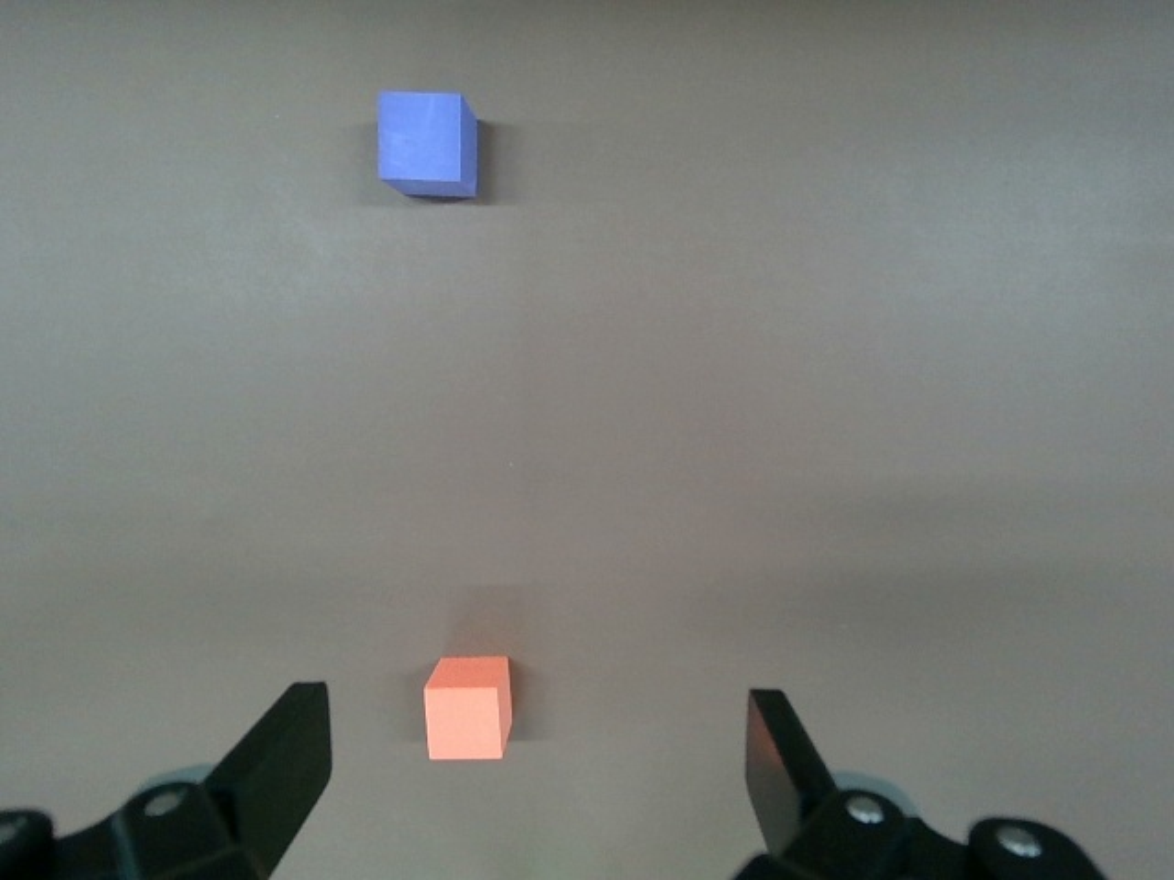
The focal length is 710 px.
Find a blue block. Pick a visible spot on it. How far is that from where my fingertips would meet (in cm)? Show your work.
Where the fingertips would meet: pixel (544, 701), depth ≈ 16.4 cm
Blue block: pixel (426, 127), depth ≈ 50.4 cm
Forward = object depth - fingertip depth = 50.4 - 16.4 = 34.0 cm
Right of the fingertips ≈ -10.7 cm
Down from the fingertips ≈ -28.5 cm
Straight-line distance = √(forward² + right² + down²) = √(34.0² + (-10.7)² + (-28.5)²) = 45.6 cm
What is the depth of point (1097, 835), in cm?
64.3
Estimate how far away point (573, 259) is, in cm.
57.3
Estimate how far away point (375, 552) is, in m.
0.614
